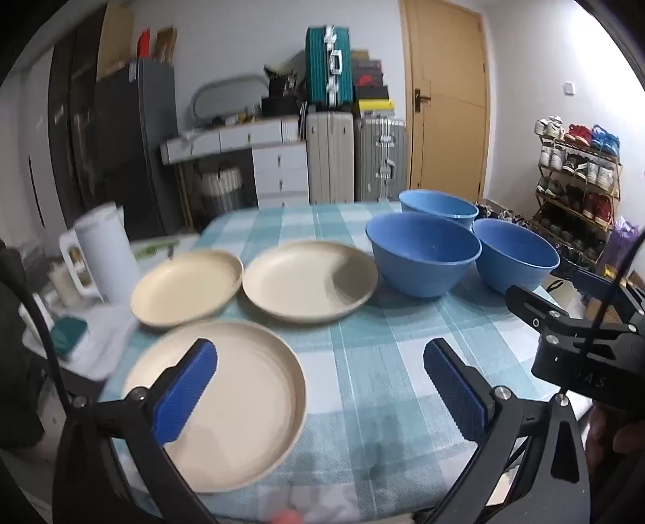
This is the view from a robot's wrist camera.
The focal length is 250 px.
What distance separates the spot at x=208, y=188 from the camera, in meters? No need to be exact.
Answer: 1.5 m.
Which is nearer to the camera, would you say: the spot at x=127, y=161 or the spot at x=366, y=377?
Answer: The spot at x=366, y=377.
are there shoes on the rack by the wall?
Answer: yes, quite a few
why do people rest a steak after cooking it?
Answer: resting helps the meat hold on to its juices when you cut it.
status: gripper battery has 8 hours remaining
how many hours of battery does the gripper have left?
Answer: the gripper has 8 hours of battery left.
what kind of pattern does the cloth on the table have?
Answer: it has a checked pattern in light blue and white.
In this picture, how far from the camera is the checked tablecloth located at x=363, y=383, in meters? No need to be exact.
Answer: 0.2 m.
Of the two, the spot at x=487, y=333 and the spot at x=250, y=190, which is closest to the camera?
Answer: The spot at x=487, y=333.
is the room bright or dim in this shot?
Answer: fairly bright
